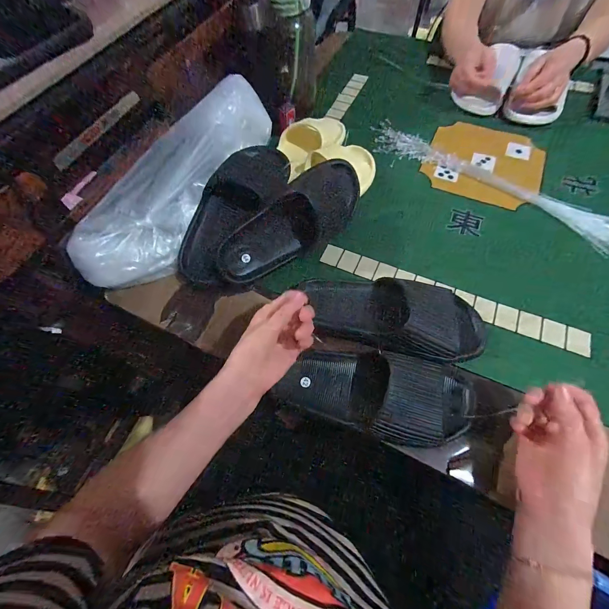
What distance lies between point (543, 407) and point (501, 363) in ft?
0.288

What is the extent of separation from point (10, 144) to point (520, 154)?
814 millimetres

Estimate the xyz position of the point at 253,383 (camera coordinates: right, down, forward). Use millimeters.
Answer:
(-56, 88, 333)

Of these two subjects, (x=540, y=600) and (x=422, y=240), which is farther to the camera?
(x=422, y=240)

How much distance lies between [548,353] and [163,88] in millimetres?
673

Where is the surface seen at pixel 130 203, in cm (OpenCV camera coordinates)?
(-26.4, -15.3, 45.2)

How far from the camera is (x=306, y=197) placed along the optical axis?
48.2 centimetres

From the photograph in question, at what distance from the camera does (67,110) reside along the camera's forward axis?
34.1 cm

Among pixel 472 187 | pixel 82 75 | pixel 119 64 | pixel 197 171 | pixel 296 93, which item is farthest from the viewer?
pixel 296 93

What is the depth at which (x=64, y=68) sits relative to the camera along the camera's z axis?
0.322m

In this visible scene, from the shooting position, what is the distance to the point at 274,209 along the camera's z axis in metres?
0.474

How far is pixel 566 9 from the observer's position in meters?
0.724

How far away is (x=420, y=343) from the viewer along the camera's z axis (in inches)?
16.31

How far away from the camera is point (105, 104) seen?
372mm

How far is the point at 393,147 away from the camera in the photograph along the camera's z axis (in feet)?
2.044

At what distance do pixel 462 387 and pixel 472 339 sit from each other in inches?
2.72

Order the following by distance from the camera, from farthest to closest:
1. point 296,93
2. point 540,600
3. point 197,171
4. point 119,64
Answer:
point 296,93 > point 197,171 > point 119,64 > point 540,600

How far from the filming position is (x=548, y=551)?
279 mm

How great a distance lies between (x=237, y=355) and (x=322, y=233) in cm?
26.4

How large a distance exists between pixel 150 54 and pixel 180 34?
0.071 metres

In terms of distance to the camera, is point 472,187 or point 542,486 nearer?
point 542,486

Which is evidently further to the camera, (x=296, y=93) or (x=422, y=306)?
(x=296, y=93)

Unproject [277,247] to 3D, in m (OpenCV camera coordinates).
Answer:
(-0.044, -0.093, 0.483)
